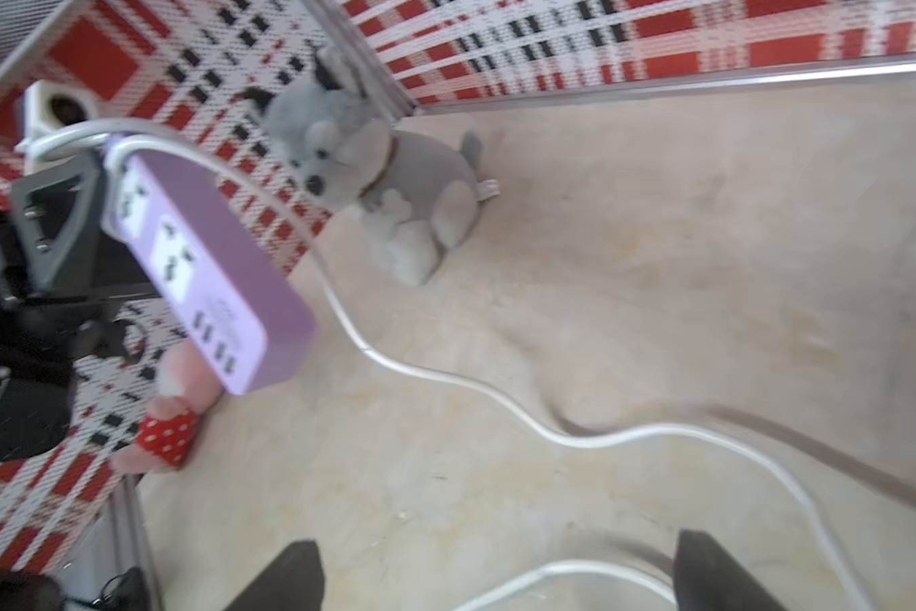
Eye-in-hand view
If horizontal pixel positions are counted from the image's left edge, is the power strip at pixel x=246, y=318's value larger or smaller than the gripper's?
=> Smaller
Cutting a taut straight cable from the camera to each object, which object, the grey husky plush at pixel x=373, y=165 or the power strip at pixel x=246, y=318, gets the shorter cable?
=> The power strip
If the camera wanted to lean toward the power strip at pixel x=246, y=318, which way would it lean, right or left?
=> Left
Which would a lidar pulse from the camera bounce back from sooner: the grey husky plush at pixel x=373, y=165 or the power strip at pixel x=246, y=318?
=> The power strip
